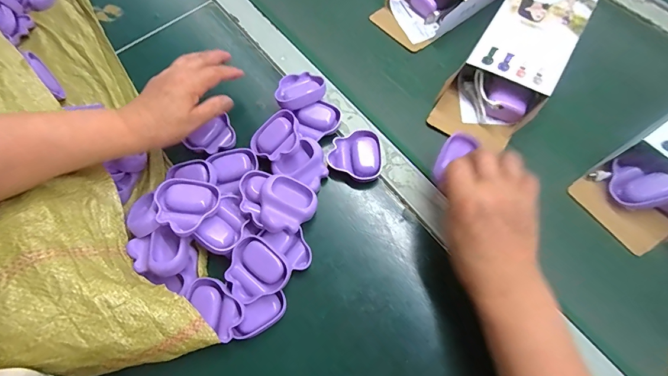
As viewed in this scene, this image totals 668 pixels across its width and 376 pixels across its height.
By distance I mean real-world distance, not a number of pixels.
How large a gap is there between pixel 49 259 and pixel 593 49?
653mm

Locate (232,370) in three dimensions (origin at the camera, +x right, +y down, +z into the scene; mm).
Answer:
(-101, 179, 327)

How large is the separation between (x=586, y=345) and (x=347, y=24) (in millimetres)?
653

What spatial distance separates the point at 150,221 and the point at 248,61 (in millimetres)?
265

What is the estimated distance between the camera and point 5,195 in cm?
28.6

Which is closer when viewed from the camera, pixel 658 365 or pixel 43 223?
pixel 43 223

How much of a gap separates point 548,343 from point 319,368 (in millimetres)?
192

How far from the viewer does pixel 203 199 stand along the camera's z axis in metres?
0.353

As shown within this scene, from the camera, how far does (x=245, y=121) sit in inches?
18.14

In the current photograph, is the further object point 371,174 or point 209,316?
point 371,174

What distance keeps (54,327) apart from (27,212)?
111mm

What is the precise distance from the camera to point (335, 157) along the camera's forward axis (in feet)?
1.349

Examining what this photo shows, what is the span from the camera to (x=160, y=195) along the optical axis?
1.131 feet

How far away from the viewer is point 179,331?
29.6 cm

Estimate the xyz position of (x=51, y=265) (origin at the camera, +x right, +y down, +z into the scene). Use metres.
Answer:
(-0.238, 0.065, 0.271)

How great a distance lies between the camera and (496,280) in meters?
0.292

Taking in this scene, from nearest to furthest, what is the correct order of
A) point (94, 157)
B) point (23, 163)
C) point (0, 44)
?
point (23, 163) → point (94, 157) → point (0, 44)

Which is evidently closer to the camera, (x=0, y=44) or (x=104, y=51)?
(x=0, y=44)

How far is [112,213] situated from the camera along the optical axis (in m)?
0.345

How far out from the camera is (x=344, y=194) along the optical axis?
405 millimetres

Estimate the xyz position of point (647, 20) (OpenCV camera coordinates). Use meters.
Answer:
(0.412, -0.221, 0.509)

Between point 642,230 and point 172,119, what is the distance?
49.8cm

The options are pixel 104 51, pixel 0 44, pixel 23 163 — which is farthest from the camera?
pixel 104 51
